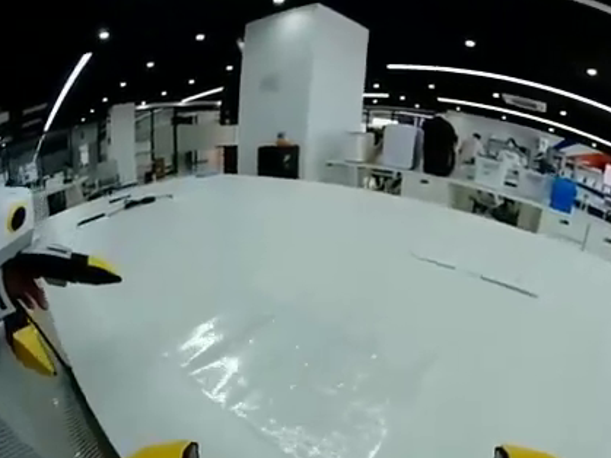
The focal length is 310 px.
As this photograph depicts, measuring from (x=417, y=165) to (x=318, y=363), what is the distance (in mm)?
2562

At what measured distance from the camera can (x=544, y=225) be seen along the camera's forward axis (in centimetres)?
188.2

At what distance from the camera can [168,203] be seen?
3.482 ft

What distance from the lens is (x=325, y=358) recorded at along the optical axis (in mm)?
302

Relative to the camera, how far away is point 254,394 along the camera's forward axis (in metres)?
0.25

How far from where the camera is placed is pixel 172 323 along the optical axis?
35.9 centimetres

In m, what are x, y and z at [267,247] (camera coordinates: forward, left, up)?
(0.614, 0.075, -0.035)

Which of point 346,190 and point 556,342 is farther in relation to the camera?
point 346,190

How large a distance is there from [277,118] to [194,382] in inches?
116.99

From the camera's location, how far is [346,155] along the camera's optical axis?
304.7 cm

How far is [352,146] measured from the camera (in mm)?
2978

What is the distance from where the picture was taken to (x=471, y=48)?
12.221 ft

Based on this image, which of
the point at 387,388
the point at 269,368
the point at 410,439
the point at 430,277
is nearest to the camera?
the point at 410,439

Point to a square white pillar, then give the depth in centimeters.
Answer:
[299, 94], 278.4 centimeters

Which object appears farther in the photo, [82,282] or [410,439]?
[82,282]

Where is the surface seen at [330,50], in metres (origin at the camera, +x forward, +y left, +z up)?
(2.735, -0.180, 1.814)

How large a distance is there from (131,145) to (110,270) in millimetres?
6212

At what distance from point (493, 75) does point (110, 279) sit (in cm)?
563.0
